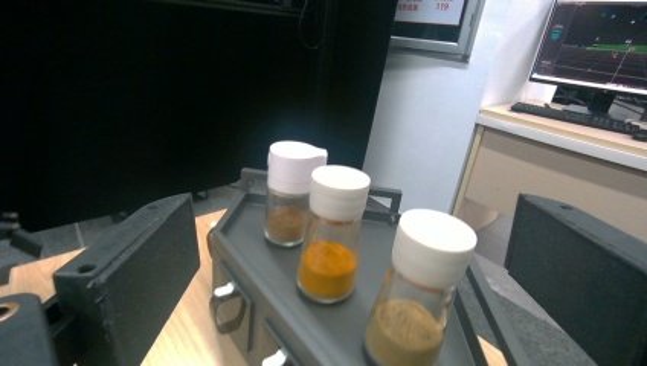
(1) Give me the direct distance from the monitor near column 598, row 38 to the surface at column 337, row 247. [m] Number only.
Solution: 1.80
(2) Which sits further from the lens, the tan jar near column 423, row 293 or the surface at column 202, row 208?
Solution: surface at column 202, row 208
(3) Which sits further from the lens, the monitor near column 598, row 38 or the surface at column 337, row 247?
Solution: monitor near column 598, row 38
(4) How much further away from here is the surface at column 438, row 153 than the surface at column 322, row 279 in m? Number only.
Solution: 1.51
